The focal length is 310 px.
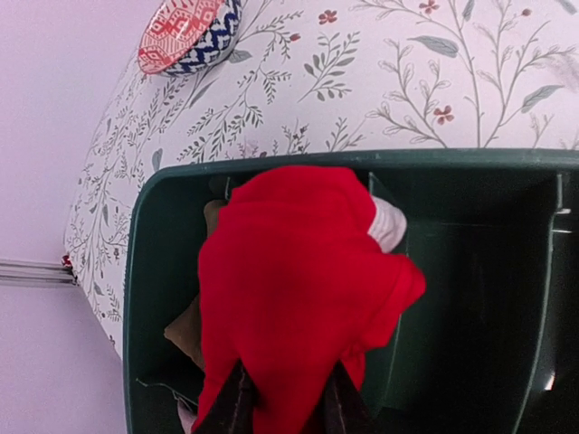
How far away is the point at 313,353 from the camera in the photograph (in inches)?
2.78

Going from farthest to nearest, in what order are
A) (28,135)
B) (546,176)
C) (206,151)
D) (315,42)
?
(28,135)
(206,151)
(315,42)
(546,176)

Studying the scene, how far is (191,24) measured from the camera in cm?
27.1

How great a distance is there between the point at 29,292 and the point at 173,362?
0.400 metres

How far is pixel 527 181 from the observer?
0.074m

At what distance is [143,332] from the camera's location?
14.7 centimetres

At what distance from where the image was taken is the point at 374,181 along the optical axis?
0.098m

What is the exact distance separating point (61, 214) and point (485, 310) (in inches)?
21.59

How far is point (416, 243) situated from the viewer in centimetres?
15.3

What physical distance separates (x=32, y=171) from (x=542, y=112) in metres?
0.564

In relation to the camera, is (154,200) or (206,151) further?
(206,151)

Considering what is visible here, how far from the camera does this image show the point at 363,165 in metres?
0.094

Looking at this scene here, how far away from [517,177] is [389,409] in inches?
5.48

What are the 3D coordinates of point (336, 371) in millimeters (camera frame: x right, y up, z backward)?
(14, -45, -78)

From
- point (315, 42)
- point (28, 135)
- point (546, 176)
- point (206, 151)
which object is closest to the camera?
point (546, 176)

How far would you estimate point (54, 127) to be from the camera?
34.8cm

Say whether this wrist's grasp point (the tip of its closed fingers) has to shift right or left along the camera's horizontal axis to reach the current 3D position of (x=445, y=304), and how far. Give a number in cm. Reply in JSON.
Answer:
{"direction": "right", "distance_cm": 8.1}

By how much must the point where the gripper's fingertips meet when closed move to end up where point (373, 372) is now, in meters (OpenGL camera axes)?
(0.042, -0.026, -0.039)

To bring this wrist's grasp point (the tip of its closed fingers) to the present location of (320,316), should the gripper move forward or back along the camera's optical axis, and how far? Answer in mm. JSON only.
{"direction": "back", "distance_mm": 22}

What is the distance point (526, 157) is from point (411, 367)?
125 mm

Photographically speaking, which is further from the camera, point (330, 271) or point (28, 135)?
point (28, 135)

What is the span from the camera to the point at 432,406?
13.1 cm

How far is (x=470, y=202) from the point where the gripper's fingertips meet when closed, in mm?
93

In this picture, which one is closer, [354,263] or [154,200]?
[354,263]

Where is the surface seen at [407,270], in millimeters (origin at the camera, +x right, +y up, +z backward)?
(35, -17, -85)

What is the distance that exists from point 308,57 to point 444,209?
15.4 centimetres

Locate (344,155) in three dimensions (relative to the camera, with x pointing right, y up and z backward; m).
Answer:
(0.019, 0.019, -0.098)
